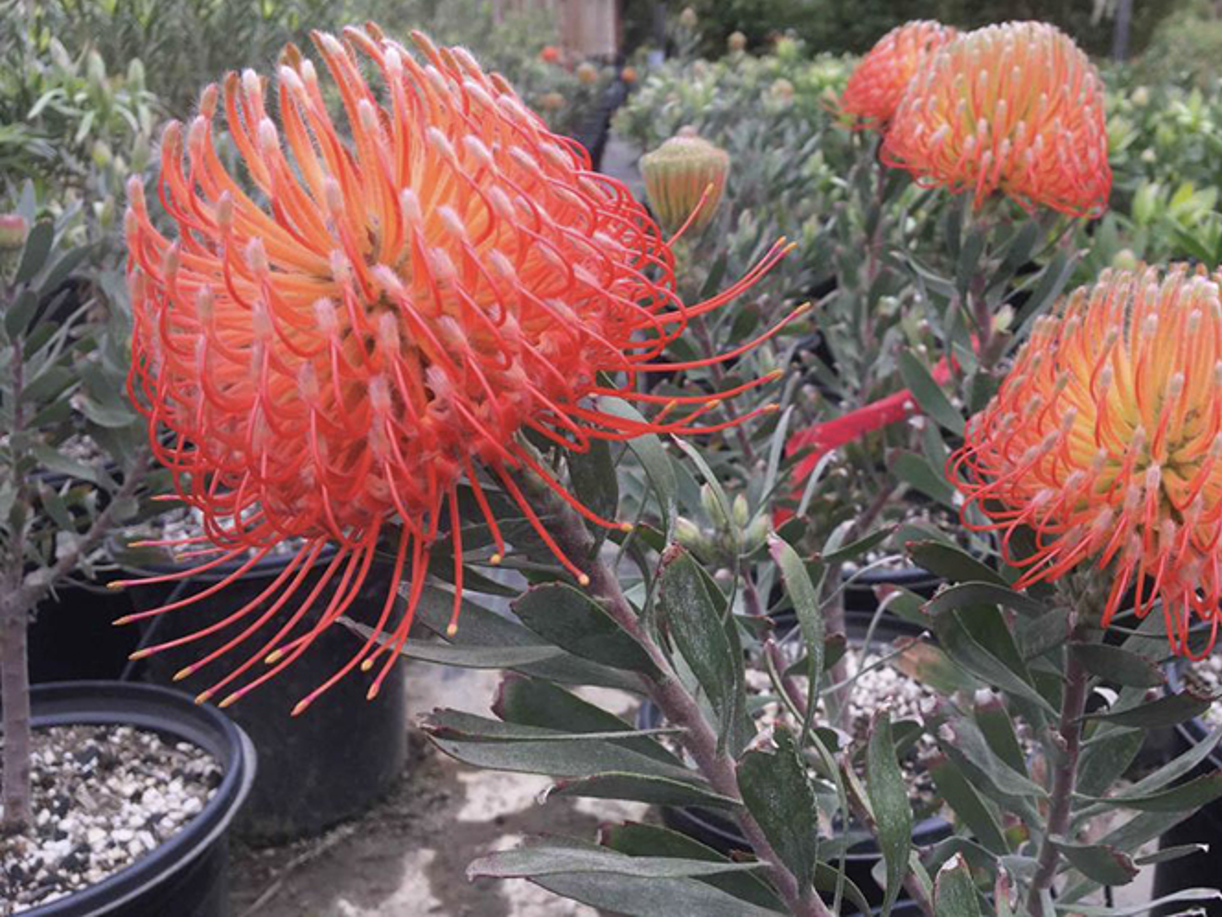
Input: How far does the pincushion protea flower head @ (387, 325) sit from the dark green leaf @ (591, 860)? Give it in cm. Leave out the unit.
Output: 12.4
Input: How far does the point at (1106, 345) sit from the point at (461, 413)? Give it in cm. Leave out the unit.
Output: 15.4
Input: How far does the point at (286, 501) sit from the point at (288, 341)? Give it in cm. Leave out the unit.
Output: 3.5
